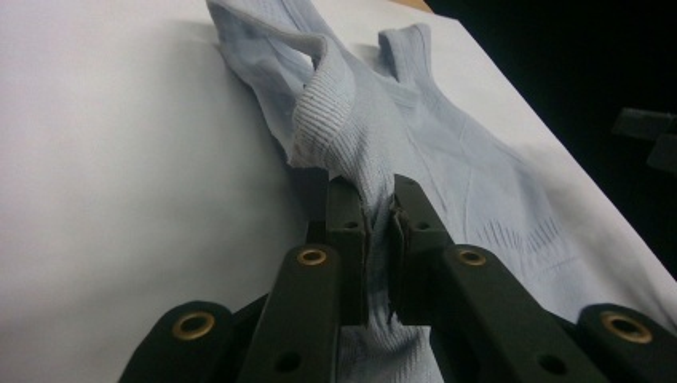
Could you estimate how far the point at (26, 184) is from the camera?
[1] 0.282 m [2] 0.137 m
2
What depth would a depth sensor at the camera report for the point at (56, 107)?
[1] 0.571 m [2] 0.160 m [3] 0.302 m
2
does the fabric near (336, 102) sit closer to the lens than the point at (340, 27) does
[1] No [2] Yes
2
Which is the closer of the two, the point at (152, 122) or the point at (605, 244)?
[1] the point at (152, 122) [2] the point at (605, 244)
1
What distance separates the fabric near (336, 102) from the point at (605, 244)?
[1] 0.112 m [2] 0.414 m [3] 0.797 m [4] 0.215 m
2
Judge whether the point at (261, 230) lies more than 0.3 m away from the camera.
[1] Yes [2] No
2
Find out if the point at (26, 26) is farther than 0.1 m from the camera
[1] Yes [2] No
1
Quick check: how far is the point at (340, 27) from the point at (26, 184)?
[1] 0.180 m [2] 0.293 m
2
